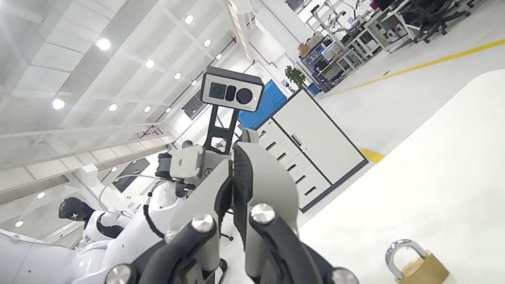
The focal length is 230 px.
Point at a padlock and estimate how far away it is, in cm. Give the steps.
Location: (421, 278)
Endpoints: (397, 282), (429, 251)
Span in pixels = sqrt((429 - 397)^2 + (282 - 251)^2) = 45 px
Real span ≈ 4.3 cm
Depth = focal length * real span / span in pixels = 230 * 4.3 / 45 = 22.0 cm
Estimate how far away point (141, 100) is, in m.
5.720
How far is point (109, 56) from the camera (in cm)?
386.3
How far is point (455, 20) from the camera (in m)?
3.163
